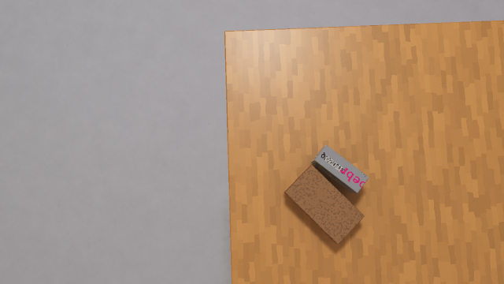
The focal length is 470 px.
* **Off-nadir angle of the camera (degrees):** 6
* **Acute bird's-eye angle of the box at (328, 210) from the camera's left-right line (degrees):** 45
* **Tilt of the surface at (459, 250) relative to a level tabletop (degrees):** 0
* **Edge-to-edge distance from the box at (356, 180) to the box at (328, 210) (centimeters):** 0.7
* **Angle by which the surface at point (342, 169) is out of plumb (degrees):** 90
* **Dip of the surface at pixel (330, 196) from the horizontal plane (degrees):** 0
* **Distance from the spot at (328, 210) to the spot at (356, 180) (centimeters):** 6.3
